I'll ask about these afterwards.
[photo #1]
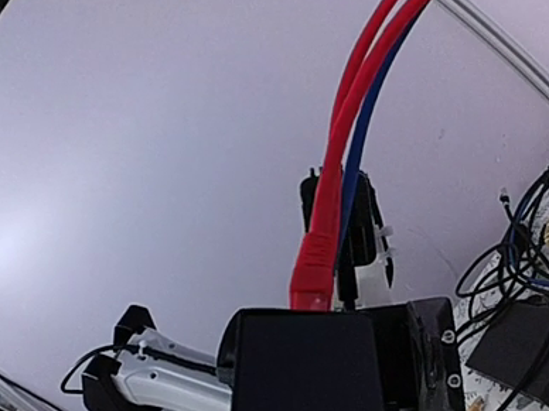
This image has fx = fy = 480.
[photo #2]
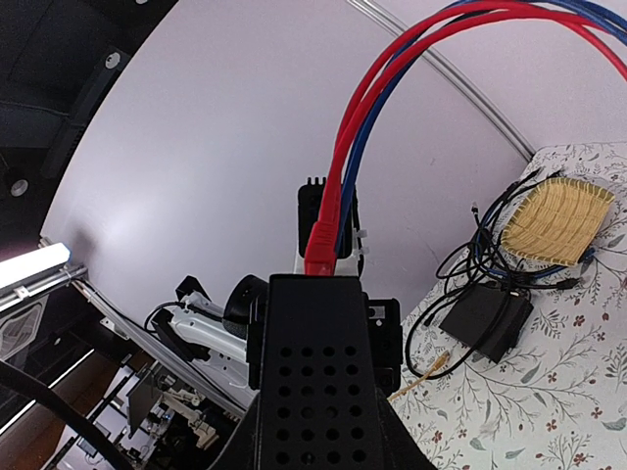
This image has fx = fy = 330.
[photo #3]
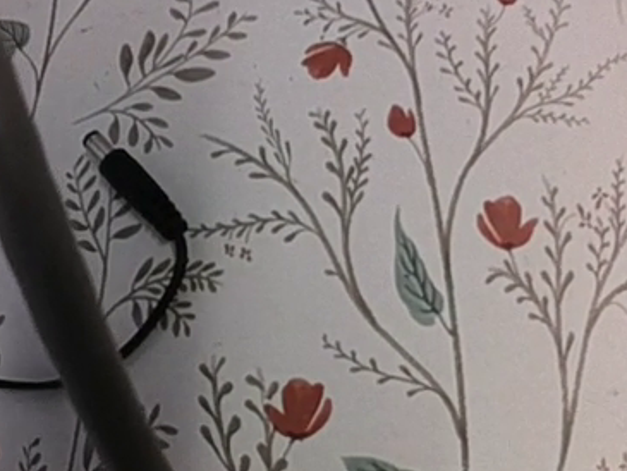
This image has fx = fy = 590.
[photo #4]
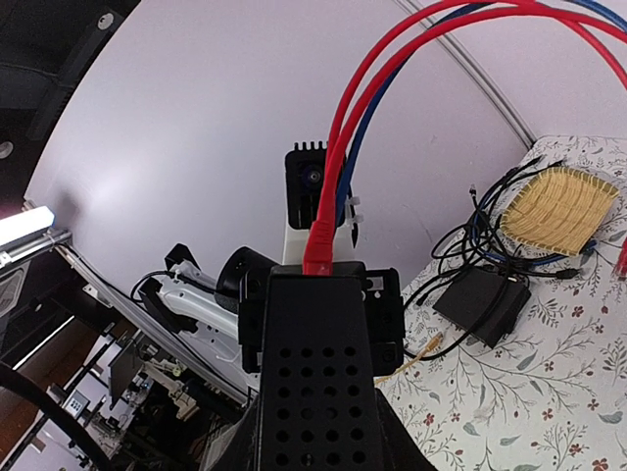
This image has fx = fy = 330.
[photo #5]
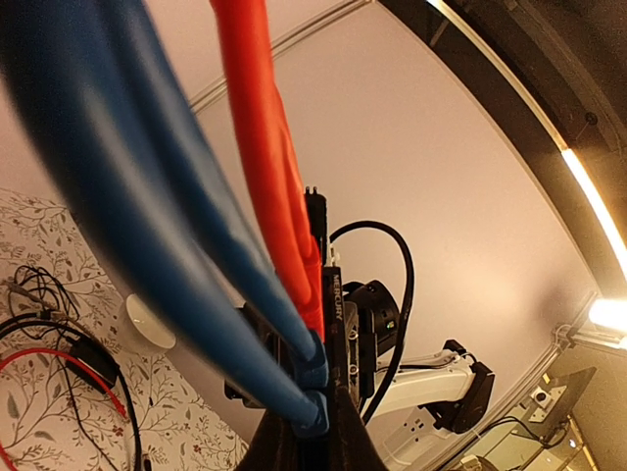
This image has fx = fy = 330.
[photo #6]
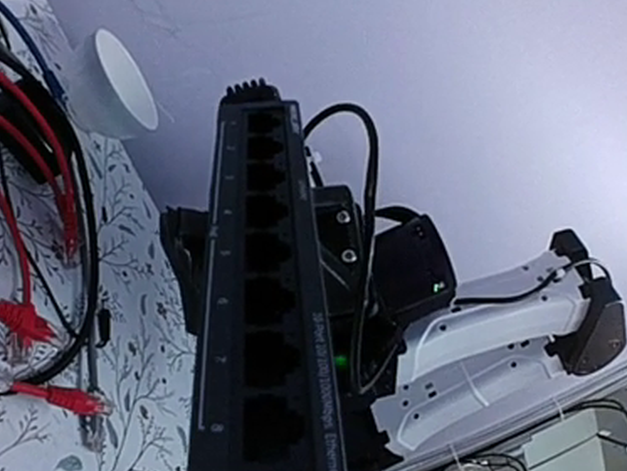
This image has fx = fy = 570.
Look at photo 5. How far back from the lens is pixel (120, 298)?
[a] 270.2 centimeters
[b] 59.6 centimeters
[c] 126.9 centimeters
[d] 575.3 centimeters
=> b
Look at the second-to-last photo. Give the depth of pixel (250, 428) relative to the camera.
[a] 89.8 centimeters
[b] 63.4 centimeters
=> b
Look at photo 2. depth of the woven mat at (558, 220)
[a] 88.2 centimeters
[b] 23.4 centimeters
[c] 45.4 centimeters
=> c
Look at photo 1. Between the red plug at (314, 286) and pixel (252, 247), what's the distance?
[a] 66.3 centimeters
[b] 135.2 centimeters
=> a
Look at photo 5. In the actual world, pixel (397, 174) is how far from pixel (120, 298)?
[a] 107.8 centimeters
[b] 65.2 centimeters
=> b
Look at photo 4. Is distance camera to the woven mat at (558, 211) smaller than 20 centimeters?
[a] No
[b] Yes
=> a
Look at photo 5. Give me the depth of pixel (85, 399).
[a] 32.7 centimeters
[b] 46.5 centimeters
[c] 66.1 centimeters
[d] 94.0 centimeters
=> a
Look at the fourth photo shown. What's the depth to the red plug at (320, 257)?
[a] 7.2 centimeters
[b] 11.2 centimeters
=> b
